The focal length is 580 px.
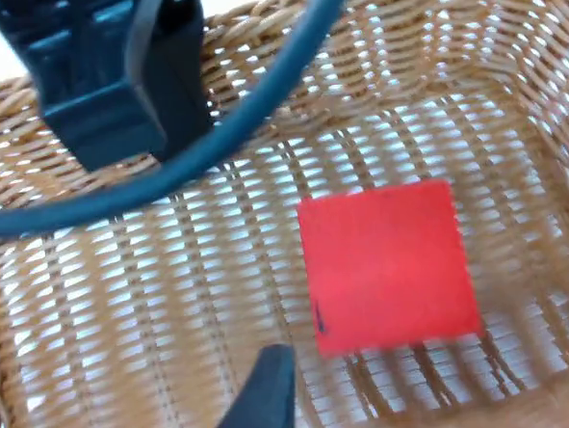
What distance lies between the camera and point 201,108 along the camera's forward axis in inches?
8.57

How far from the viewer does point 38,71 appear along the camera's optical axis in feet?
0.489

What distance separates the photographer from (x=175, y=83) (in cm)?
20.2

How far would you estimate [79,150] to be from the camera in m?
0.154

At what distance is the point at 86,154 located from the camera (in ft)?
0.513

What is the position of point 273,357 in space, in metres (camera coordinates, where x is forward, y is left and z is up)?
(0.107, 0.002, -0.026)

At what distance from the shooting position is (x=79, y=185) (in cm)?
27.6

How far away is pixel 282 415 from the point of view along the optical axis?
3.34 inches

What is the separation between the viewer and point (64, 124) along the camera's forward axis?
14.5 centimetres

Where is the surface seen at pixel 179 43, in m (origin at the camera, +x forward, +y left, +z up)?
(0.196, 0.035, 0.056)

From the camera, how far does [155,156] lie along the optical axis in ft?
0.750
